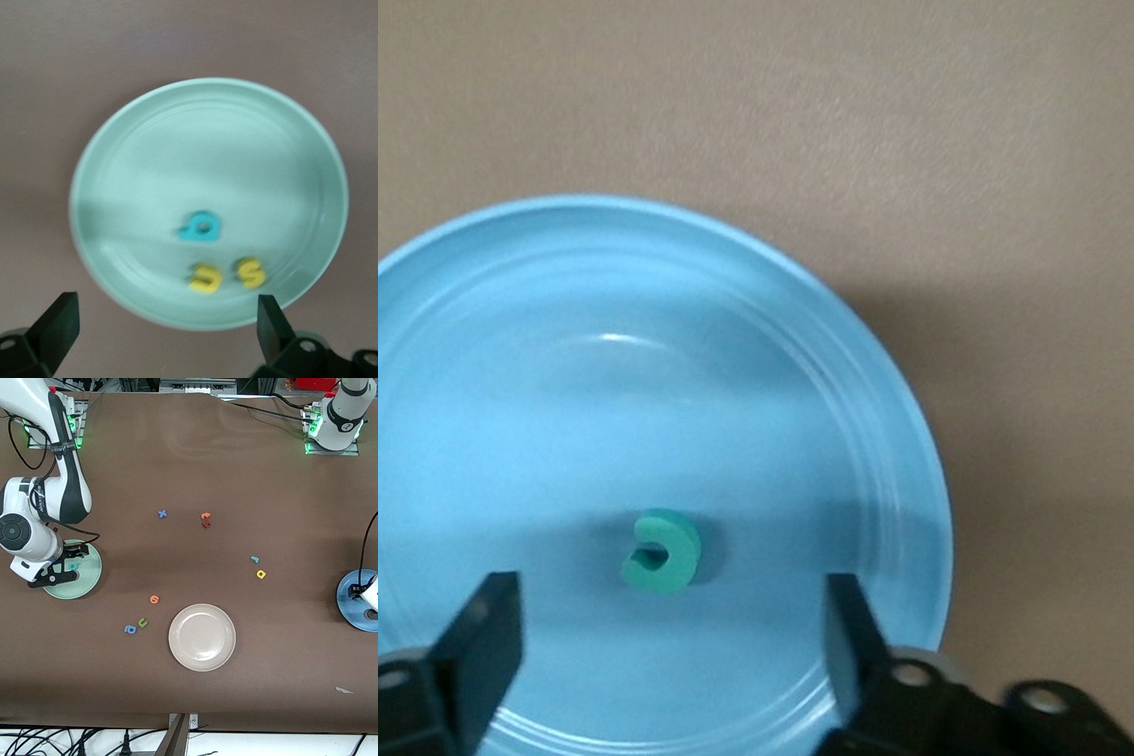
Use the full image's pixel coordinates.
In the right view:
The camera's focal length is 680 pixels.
Operator: Looking at the wrist camera feed, what's the up/down separation between the blue plate at <411, 318> and the gripper's pointing line?
Robot: Up: 0.066 metres
Operator: Before grasping the blue plate at <411, 318>, does the gripper need to go left? True or false?
Robot: True
Operator: How far must the end effector move forward until its tips are level with the blue plate at <411, 318>?
Robot: About 0.042 metres
